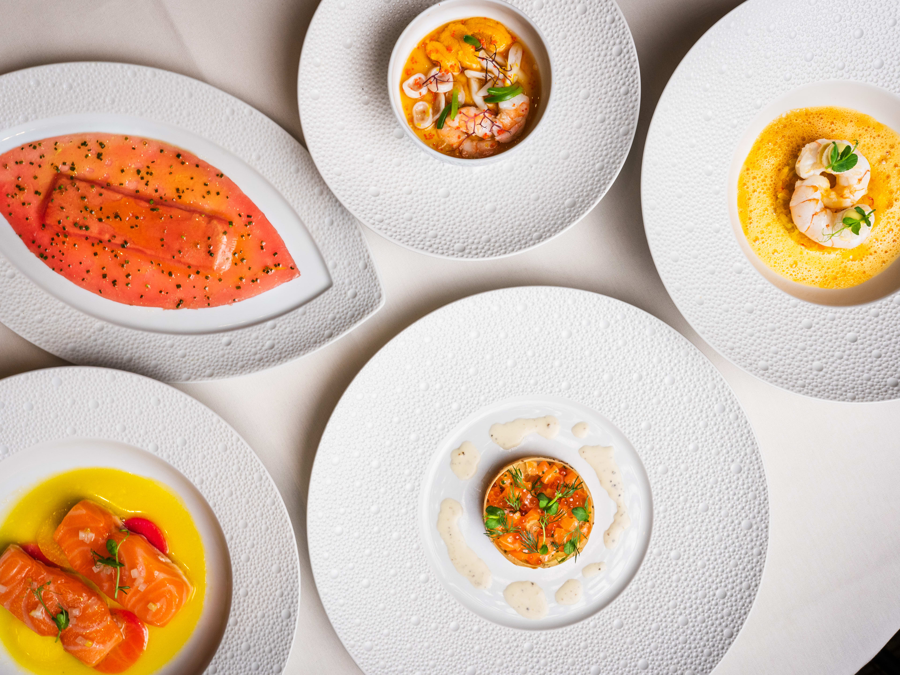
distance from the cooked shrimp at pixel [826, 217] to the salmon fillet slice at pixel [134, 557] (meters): 0.475
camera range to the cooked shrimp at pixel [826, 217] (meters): 0.374
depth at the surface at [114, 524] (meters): 0.385
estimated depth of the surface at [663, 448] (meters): 0.385
